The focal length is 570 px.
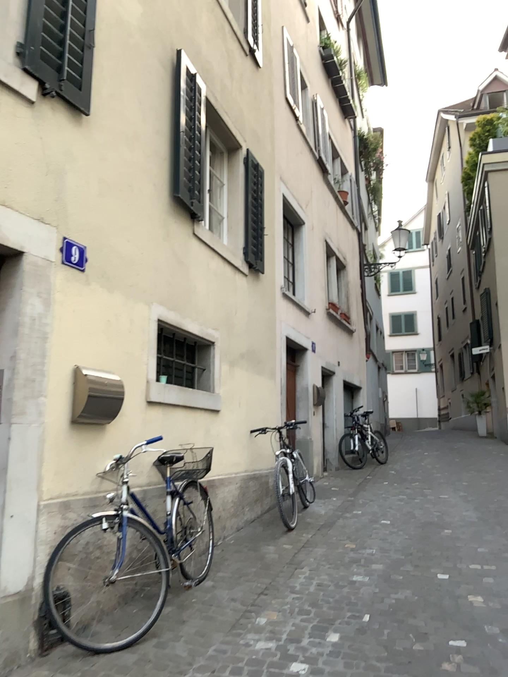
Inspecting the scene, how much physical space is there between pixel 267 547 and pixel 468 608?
1.75 metres

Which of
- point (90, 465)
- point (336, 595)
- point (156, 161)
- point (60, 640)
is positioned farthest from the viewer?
point (156, 161)

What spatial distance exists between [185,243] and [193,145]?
0.86 m

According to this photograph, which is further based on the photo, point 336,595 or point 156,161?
point 156,161

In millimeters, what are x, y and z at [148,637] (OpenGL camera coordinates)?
(-588, -1656, -3123)

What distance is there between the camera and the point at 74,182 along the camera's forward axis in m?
3.42

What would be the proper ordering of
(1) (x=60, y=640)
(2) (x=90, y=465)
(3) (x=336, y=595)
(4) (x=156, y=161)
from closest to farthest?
(1) (x=60, y=640) → (2) (x=90, y=465) → (3) (x=336, y=595) → (4) (x=156, y=161)

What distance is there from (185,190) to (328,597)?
332cm

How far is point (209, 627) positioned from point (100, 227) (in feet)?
8.22

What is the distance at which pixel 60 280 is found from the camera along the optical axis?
3.26 metres

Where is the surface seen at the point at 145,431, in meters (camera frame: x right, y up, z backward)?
(-0.78, -0.67, -4.05)

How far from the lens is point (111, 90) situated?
3.88 meters

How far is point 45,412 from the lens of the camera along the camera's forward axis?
3043 millimetres

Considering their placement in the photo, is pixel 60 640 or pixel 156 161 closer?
pixel 60 640

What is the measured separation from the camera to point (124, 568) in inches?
144

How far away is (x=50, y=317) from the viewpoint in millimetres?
3139

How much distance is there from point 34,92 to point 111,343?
60.4 inches

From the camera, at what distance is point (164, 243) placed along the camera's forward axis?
14.8 ft

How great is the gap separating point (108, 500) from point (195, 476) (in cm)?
103

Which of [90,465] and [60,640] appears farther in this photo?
[90,465]

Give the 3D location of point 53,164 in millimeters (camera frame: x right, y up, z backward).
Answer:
(-1161, 992, -3258)

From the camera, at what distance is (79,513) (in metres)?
3.28

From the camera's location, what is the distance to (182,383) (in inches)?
188
